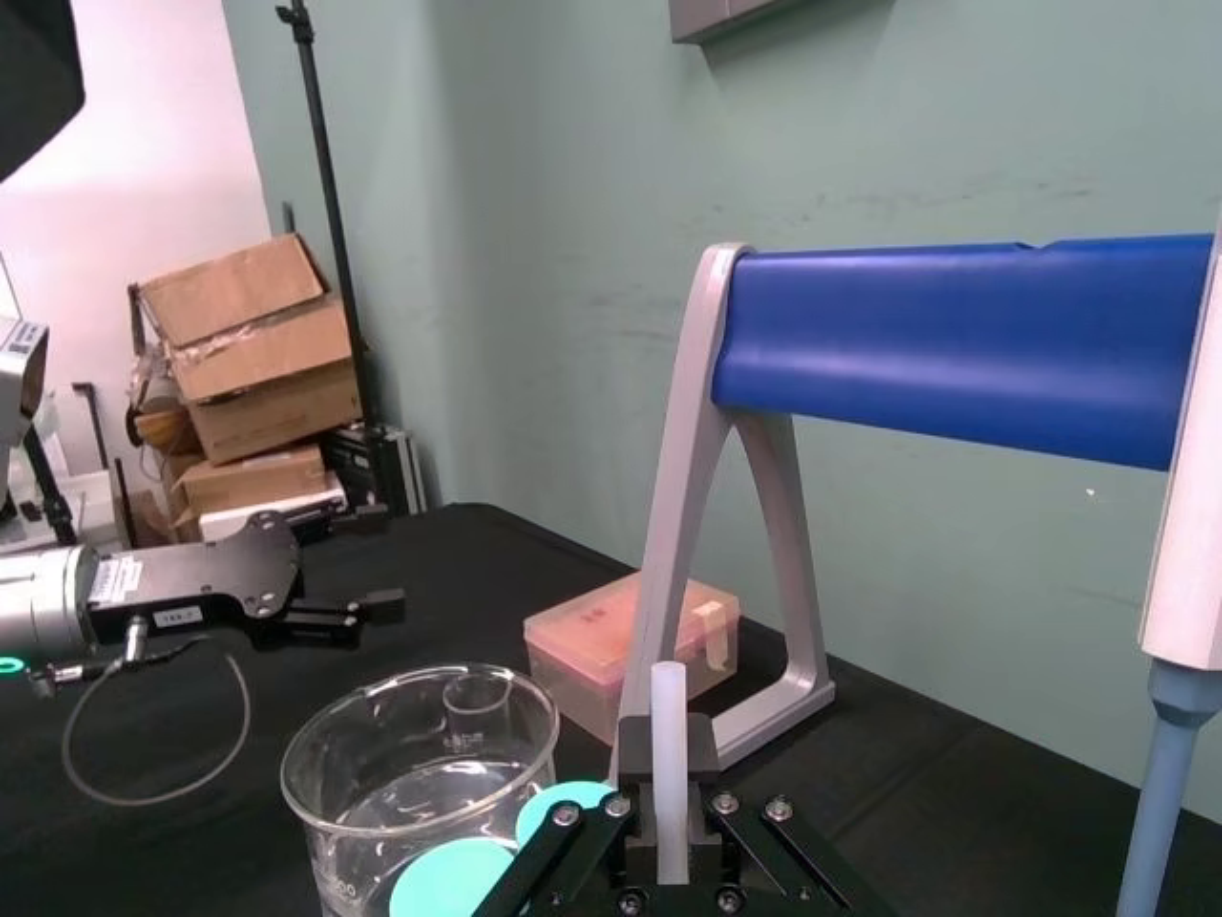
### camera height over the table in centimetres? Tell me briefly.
The lens's height over the table is 28.3 cm.

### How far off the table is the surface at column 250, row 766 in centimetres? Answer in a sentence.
The surface at column 250, row 766 is 0.0 cm above the table.

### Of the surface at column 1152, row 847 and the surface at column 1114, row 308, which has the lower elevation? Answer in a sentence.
Of the surface at column 1152, row 847 and the surface at column 1114, row 308, the surface at column 1152, row 847 is lower.

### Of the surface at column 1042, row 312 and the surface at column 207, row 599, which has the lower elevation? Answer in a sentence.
The one that's lower is the surface at column 207, row 599.

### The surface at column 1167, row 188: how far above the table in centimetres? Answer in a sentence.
Relative to the table, the height of the surface at column 1167, row 188 is 28.3 cm.

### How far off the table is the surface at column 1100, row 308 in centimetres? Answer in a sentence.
Measured up from the table, the surface at column 1100, row 308 is at 25.0 cm.

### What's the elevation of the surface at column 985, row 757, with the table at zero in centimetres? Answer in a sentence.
Measured up from the table, the surface at column 985, row 757 is at 0.0 cm.

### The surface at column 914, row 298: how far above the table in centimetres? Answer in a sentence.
The surface at column 914, row 298 is 25.1 cm above the table.

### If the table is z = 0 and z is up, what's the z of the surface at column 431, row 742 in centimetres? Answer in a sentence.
Measured up from the table, the surface at column 431, row 742 is at 8.9 cm.

